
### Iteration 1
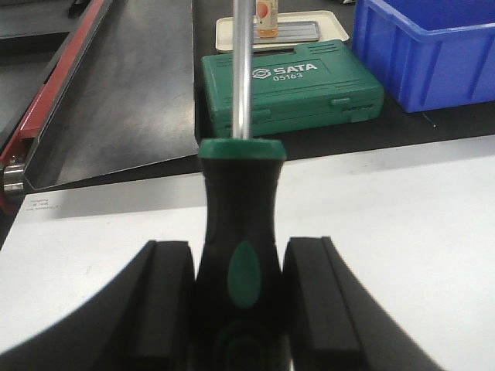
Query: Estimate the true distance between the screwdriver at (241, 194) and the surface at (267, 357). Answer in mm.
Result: roughly 42 mm
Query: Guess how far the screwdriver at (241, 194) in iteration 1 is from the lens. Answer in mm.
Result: roughly 103 mm

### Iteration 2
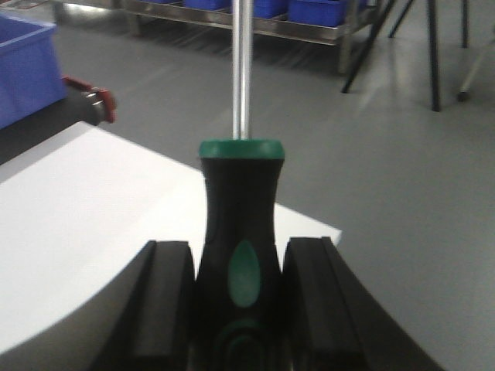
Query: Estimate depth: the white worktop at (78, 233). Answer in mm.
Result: roughly 642 mm
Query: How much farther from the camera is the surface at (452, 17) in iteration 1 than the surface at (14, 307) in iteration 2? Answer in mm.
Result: 465 mm
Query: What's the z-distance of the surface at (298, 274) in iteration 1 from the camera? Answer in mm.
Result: roughly 93 mm
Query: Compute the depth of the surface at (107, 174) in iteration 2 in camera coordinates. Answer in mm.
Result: roughly 758 mm
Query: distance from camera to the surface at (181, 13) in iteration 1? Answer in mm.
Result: roughly 1302 mm
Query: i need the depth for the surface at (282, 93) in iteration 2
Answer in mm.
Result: roughly 2575 mm
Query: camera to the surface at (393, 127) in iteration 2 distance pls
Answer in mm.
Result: roughly 2156 mm
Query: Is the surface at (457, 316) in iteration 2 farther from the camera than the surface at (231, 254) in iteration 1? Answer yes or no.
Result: yes
